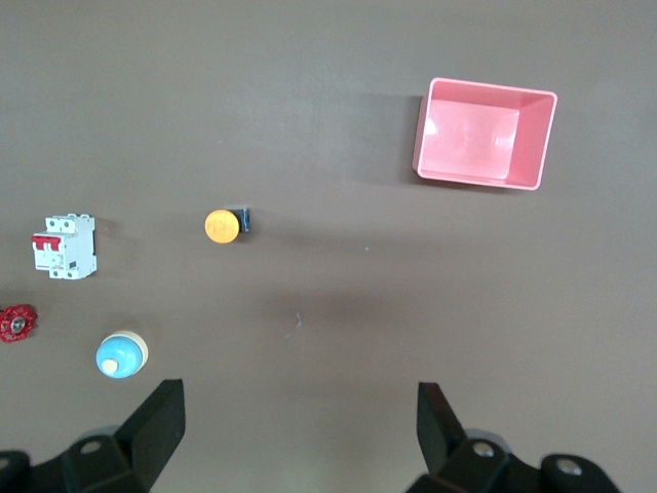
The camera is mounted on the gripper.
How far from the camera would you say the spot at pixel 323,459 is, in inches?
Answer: Approximately 23.9 inches.
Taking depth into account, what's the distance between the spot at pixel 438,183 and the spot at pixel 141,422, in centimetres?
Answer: My estimate is 47.3 centimetres.
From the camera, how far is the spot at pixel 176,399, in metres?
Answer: The camera is 0.143 metres from the spot at pixel 176,399.
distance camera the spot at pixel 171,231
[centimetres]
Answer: About 53.2 centimetres.
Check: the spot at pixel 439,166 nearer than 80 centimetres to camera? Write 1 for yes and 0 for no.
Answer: 1
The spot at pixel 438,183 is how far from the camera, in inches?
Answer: I'd say 20.7 inches.
